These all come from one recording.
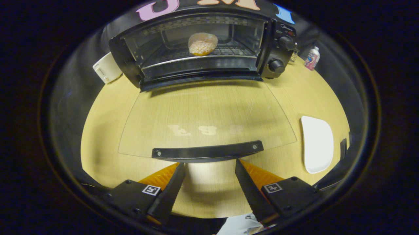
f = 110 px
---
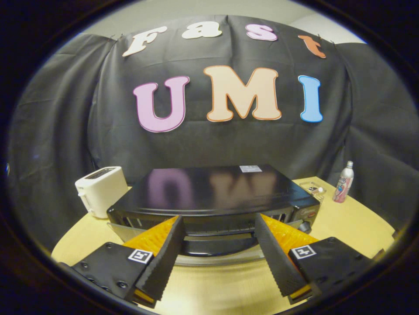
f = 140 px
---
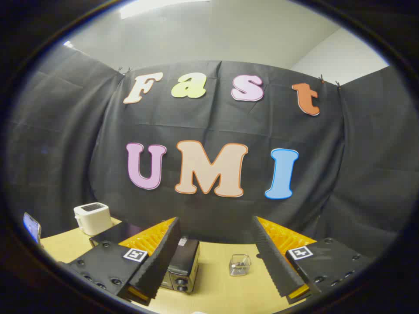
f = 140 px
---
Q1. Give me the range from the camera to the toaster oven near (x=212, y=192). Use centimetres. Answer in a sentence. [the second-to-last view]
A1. The depth is 22.6 cm.

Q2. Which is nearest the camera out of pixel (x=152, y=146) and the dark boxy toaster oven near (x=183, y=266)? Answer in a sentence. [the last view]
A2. The dark boxy toaster oven near (x=183, y=266) is in front.

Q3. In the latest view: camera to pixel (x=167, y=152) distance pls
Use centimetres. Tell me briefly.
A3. Close to 77.0 cm.

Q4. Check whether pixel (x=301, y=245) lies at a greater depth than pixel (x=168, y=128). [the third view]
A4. no

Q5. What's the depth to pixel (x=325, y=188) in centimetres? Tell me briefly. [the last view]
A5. Roughly 63.9 cm.

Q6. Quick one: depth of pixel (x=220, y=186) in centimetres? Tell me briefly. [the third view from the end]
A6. Maybe 13.8 cm.

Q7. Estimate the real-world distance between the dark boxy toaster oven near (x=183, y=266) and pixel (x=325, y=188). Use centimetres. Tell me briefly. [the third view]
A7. ~87.2 cm

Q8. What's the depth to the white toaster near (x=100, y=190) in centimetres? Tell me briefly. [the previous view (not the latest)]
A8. Roughly 37.1 cm.

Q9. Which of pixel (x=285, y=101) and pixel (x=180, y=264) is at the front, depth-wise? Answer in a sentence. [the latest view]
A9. Pixel (x=180, y=264) is the nearer one.

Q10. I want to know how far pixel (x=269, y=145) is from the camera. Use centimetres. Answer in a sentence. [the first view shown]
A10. That's 17.1 cm.

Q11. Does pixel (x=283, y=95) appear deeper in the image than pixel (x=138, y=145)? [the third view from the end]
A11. yes

